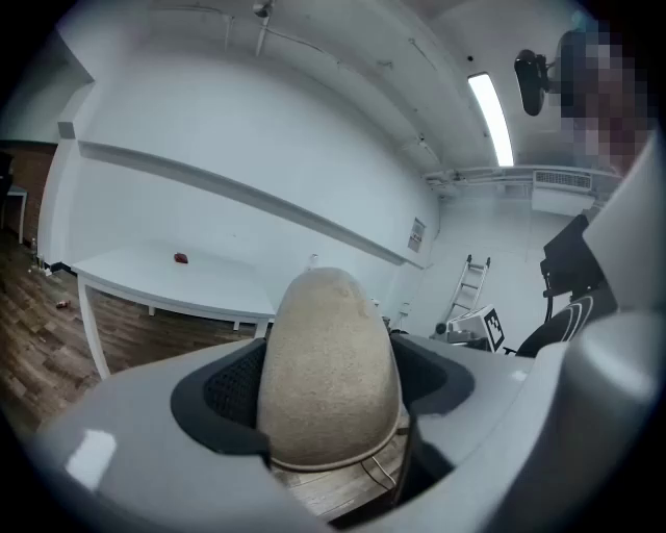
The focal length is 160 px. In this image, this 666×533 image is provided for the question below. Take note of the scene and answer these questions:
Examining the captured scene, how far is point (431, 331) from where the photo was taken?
101.04 inches

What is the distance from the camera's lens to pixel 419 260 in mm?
2880

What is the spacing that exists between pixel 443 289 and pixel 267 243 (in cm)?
308.2

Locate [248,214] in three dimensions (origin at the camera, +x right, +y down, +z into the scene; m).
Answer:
(-0.833, -0.498, 1.392)

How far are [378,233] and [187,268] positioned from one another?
2.106 m

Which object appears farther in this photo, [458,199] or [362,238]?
[458,199]

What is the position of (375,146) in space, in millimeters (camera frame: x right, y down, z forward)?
(570, -1625, 1795)

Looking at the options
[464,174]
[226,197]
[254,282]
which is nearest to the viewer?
[254,282]

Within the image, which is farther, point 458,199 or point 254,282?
point 458,199

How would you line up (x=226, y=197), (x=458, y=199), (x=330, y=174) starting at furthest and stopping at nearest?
(x=458, y=199)
(x=330, y=174)
(x=226, y=197)

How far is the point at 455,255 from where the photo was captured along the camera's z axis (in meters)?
2.611

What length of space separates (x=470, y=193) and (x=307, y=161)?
304.2 centimetres

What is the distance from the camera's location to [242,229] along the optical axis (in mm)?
1398

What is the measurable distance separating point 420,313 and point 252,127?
3816 mm

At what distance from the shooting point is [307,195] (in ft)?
4.985

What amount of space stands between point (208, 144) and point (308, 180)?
1.000 metres

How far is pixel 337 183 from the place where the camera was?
5.447 ft

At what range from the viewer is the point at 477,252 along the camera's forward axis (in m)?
2.277

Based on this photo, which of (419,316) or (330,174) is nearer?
(330,174)

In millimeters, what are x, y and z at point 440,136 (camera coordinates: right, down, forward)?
(1486, -1783, 1548)

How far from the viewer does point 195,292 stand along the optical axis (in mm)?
572

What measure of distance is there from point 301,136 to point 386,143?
132.1cm

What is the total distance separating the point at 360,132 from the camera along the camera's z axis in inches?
64.69
